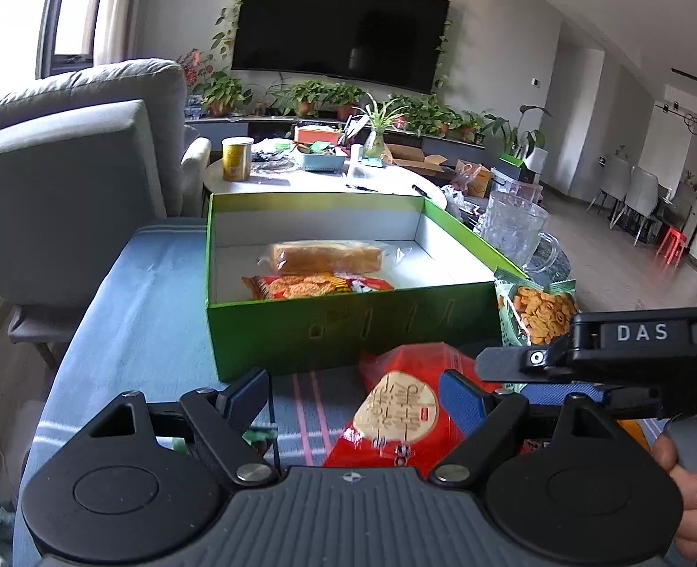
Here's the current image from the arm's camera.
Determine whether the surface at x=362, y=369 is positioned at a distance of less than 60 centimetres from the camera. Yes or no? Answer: yes
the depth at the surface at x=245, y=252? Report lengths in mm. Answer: 379 millimetres from the camera.
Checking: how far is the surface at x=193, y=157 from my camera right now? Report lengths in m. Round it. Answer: That's 0.76 metres.
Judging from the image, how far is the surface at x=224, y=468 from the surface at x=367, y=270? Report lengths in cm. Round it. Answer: approx 28 centimetres
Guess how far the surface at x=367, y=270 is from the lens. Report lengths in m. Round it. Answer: About 0.33 metres.
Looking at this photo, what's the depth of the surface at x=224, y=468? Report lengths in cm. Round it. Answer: Depth: 6 centimetres.
